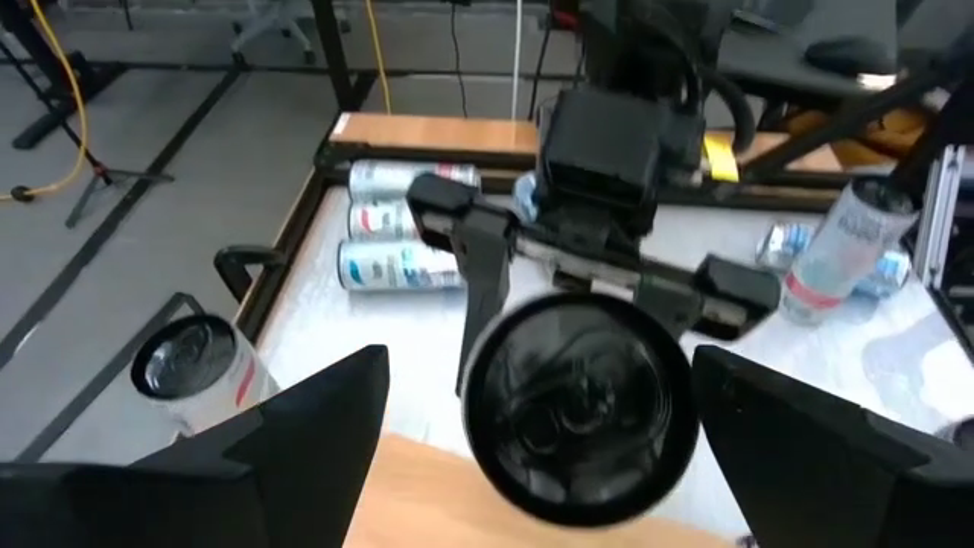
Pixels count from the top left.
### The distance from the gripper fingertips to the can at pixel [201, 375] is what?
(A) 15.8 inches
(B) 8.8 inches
B

